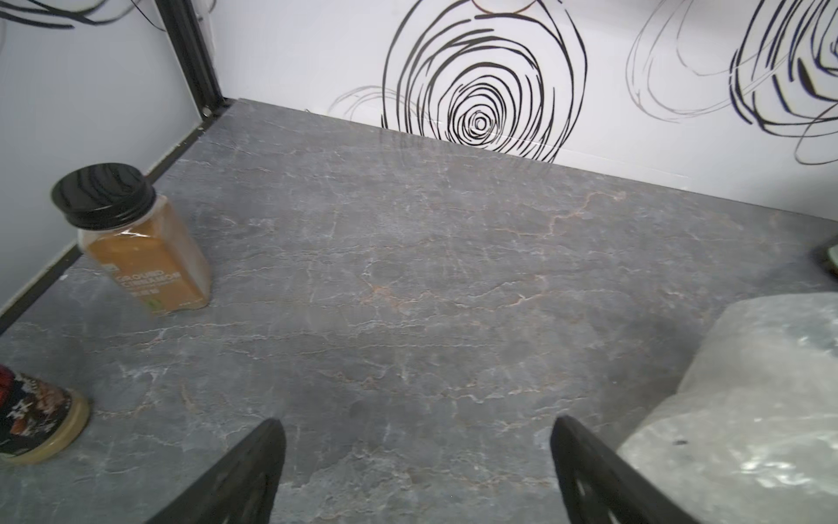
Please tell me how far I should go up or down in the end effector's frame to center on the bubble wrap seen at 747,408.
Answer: down: 6.4 cm
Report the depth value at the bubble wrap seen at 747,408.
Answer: 17.7 cm
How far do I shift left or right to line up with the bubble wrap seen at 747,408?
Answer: right: 20.1 cm
